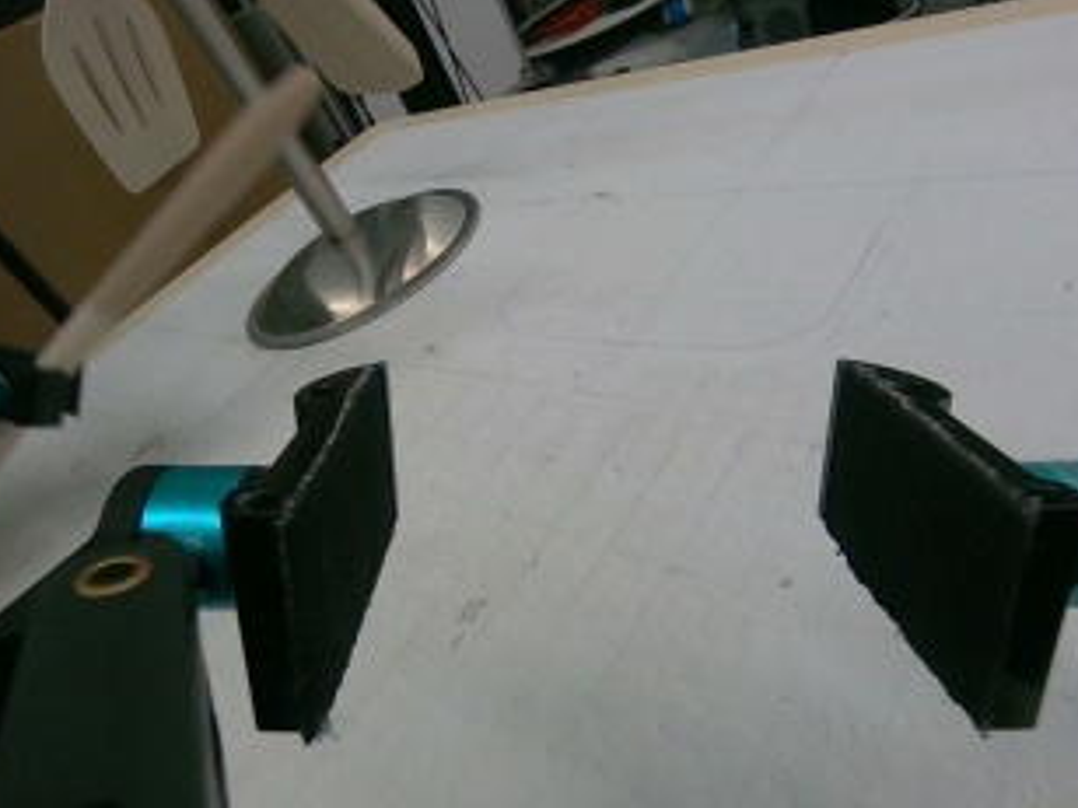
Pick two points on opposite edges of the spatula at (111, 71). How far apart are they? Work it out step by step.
Physical span ≈ 5.8 cm
Opposite edges: (63, 96), (166, 45)
Apparent span = √((166 - 63)² + (96 - 45)²) = 115 px
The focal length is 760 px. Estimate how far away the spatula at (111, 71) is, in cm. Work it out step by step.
Distance = focal length · physical span / apparent span = 760 · 5.8 / 115 = 38.3 cm
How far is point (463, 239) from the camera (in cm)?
39.5
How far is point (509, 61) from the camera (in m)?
2.583
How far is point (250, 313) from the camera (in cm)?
44.2
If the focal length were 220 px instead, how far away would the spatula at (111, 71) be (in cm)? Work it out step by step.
Distance = focal length · physical span / apparent span = 220 · 5.8 / 115 = 11.1 cm
